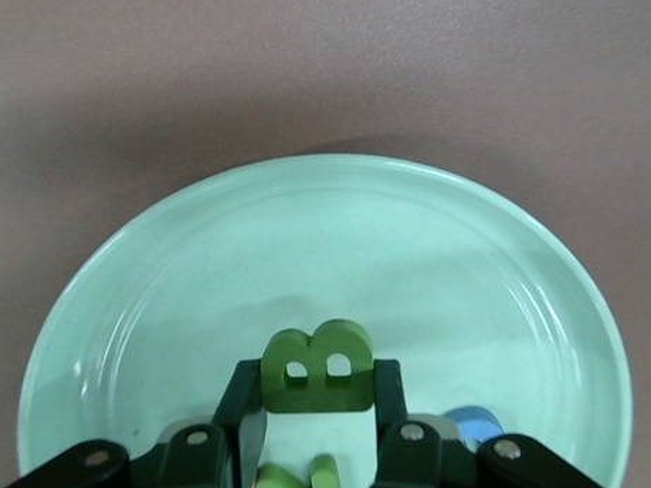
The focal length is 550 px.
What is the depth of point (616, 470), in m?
0.184
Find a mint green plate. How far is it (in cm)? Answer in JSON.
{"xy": [465, 292], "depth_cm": 19.1}
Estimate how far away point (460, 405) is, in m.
0.202
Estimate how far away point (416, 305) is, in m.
0.192
